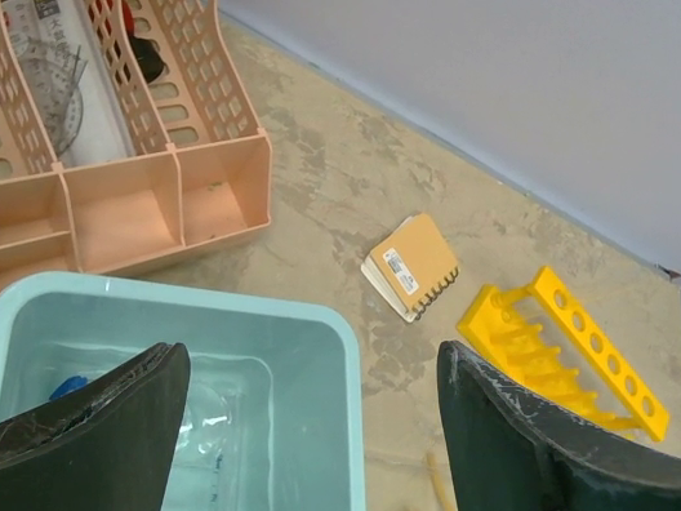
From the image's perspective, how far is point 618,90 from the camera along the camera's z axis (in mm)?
610

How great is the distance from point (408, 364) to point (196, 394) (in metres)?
0.225

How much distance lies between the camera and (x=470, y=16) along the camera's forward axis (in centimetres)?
56.2

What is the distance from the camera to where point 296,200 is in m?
0.560

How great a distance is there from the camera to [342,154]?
2.013 feet

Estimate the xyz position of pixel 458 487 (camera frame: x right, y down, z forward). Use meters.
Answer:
(0.026, 0.052, 0.123)

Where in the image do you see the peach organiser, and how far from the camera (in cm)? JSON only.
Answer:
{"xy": [108, 210], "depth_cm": 43.2}

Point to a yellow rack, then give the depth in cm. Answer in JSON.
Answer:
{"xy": [574, 350], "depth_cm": 61.6}

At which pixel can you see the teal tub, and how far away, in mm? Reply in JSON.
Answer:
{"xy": [342, 341], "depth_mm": 362}

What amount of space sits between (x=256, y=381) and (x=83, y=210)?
188 mm

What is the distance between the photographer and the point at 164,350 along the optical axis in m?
0.132

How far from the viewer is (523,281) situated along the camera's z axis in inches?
27.56

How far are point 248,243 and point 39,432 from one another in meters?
0.436

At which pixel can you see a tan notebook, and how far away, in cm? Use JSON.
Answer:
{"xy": [410, 263], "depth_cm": 59.4}

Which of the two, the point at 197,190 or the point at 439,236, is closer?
the point at 197,190

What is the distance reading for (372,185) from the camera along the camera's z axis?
62.1 cm

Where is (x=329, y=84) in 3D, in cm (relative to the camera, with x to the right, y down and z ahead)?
(-1.3, -19.6, 63.7)

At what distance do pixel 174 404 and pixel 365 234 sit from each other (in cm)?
46.5

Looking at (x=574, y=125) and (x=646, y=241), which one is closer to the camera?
(x=574, y=125)

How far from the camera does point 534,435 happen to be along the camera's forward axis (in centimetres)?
8.2

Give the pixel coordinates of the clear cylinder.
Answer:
(199,469)

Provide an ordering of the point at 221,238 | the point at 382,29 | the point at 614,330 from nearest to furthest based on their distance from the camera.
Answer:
the point at 221,238 → the point at 382,29 → the point at 614,330
